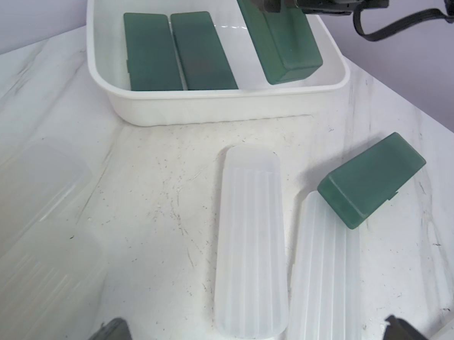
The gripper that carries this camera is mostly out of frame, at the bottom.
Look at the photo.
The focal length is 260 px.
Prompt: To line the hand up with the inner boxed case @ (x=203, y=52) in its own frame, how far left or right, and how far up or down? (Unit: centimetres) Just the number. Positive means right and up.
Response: [-9.2, 8.2]

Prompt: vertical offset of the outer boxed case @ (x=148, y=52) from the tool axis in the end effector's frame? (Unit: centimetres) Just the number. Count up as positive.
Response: 8.3

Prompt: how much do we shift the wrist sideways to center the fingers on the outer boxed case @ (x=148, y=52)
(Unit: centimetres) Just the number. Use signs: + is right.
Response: -16.7

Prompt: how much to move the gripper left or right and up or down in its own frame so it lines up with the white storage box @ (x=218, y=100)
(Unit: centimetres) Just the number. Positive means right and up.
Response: [-5.7, 3.1]

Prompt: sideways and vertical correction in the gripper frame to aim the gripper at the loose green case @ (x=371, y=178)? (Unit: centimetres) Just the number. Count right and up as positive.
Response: [14.6, -5.6]

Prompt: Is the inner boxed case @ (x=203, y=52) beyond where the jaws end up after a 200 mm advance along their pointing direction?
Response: Yep.

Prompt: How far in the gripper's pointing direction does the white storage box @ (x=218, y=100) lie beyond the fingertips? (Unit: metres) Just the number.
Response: 0.287

